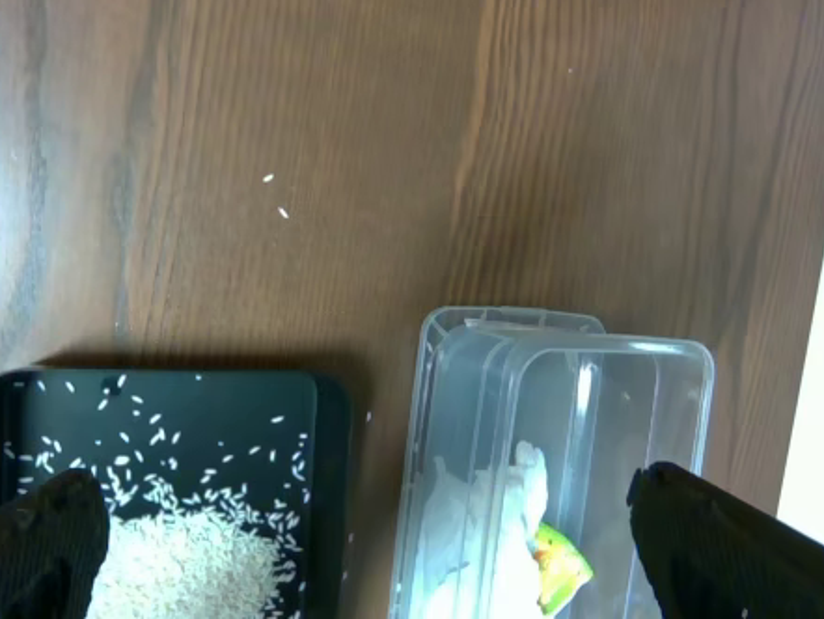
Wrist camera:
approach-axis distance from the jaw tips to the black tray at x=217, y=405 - 21 cm.
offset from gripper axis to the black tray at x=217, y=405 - Left 8 cm and down 14 cm.
